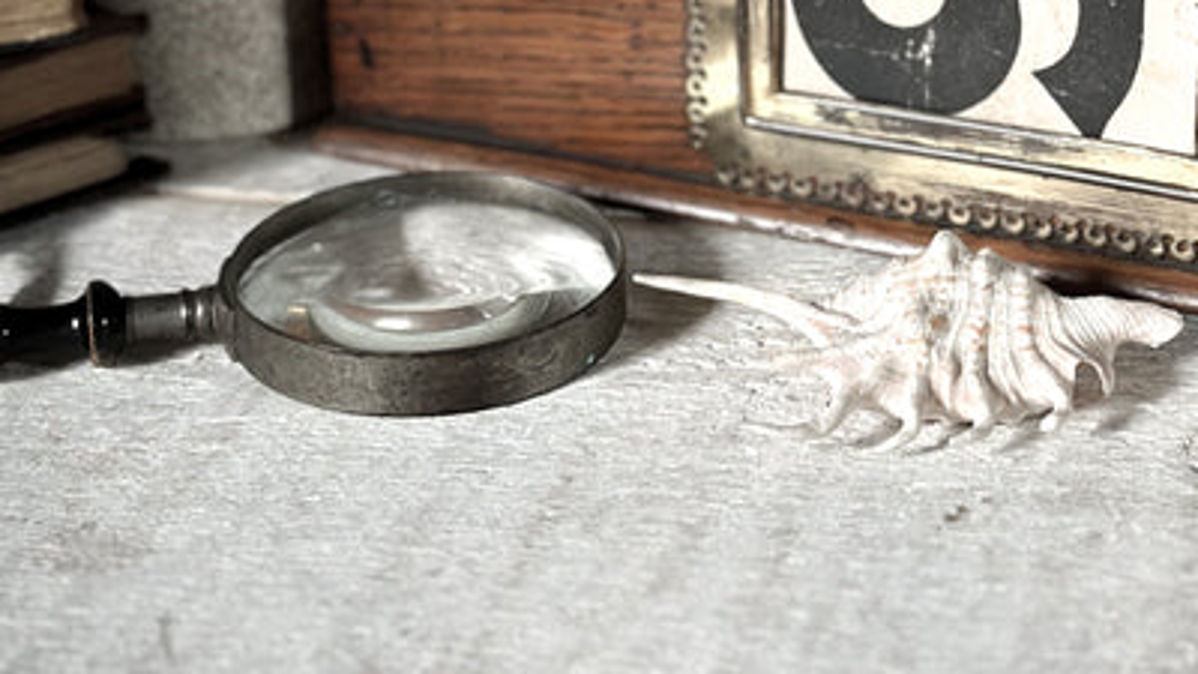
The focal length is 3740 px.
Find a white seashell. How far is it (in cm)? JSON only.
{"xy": [953, 339], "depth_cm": 73.4}
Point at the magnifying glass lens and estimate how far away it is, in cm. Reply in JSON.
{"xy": [423, 277], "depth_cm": 76.3}
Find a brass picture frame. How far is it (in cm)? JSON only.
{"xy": [1022, 163], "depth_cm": 77.4}
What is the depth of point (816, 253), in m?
0.803
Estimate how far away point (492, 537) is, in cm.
69.1
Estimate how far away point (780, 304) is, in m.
0.766
